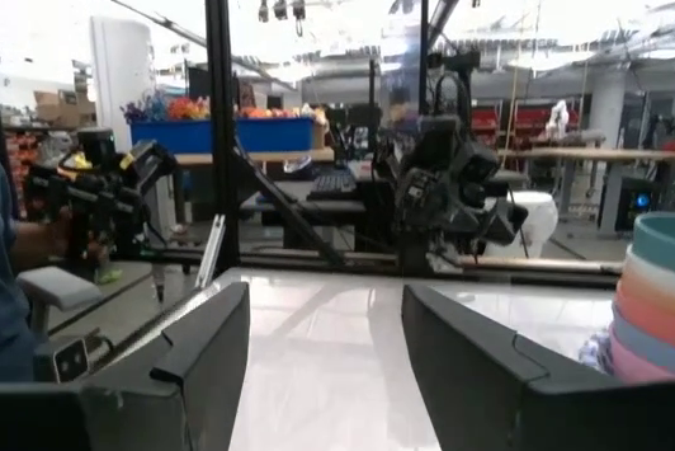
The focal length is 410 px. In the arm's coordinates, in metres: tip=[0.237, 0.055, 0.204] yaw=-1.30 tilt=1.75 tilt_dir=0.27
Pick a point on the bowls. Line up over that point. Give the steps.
Bowls: pixel (651, 299)
Spot straight below the gripper: below the picture
Gap right in the picture ≈ 0.264 m
Gap up in the picture ≈ 0.189 m
Picture right, in the arm's axes = (cos(yaw), sin(yaw)) = (cos(-1.30), sin(-1.30)) = (0.267, -0.964)
Picture up, in the arm's axes = (-sin(yaw), cos(yaw)) = (0.964, 0.267)
Move = gap right × picture right + gap up × picture up = 0.264 × (0.267, -0.964) + 0.189 × (0.964, 0.267) = (0.253, -0.204) m
Target = tip + move = (0.237, 0.055) + (0.253, -0.204) = (0.490, -0.149) m
Length of the move = √(0.253² + (-0.204)²) = 0.325 m
Lined up before moving (within 0.02 m)? 0.325 ≥ 0.02, so no
